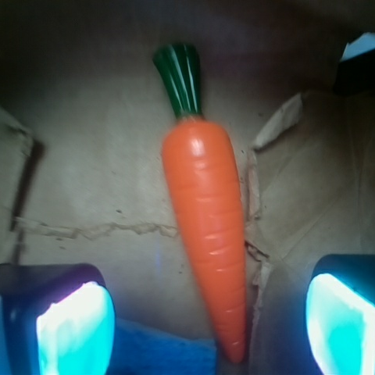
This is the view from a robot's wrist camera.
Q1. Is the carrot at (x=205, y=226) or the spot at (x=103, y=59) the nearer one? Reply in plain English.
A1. That's the carrot at (x=205, y=226).

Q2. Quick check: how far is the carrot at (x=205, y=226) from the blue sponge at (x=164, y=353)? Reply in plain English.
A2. Just about 45 mm.

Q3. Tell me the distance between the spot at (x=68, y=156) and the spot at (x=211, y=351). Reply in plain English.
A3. Best guess: 99 mm.

